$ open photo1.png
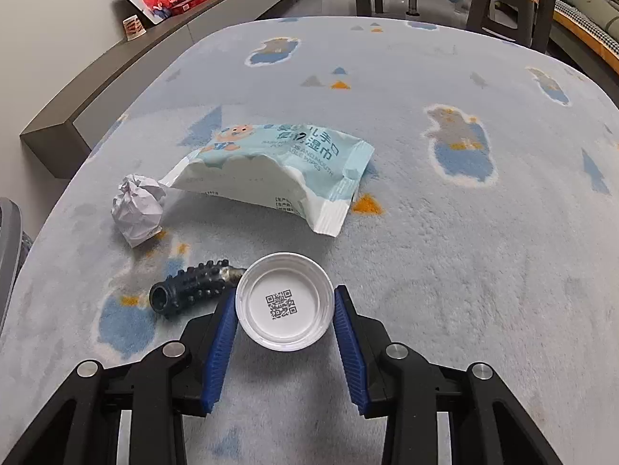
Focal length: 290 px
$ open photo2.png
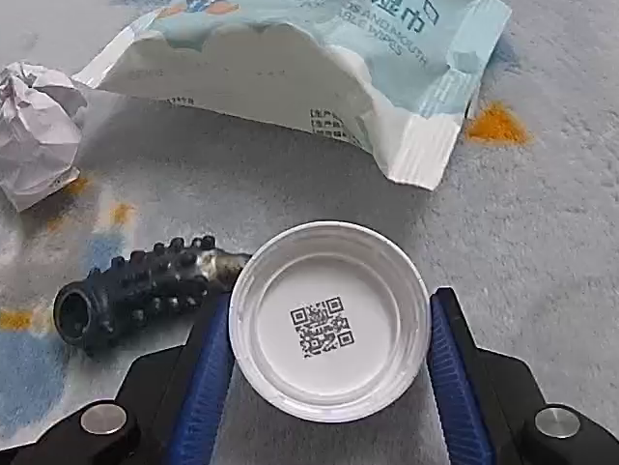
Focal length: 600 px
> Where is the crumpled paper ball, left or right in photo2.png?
left
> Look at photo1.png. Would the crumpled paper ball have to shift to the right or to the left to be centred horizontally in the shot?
right
